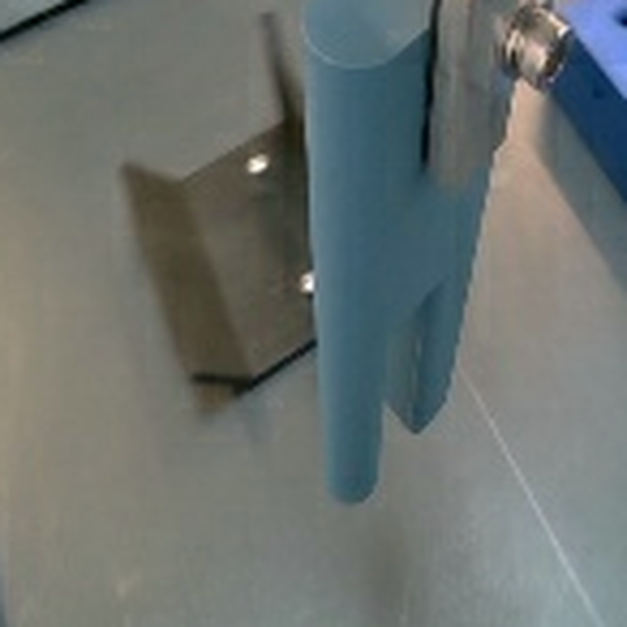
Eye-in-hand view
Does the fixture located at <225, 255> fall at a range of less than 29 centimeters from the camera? no
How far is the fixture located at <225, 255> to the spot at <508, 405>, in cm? approximately 17.3 centimeters
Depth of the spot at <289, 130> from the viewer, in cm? approximately 42.0 centimeters
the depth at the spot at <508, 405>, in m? approximately 0.349 meters
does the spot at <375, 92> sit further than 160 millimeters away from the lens no
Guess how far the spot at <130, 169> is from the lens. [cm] approximately 39.7 centimeters
